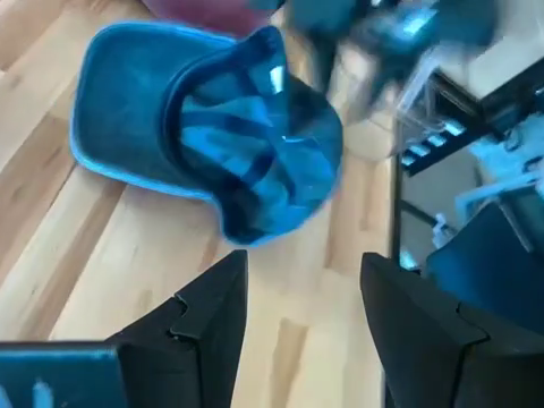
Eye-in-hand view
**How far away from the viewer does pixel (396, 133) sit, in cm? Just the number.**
58.2

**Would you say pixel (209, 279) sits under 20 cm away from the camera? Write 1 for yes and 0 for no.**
1

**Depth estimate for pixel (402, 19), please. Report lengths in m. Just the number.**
0.251

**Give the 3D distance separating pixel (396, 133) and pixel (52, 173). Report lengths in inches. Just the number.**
18.8

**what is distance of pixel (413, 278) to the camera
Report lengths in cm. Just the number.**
8.6

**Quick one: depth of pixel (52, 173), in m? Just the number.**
0.312

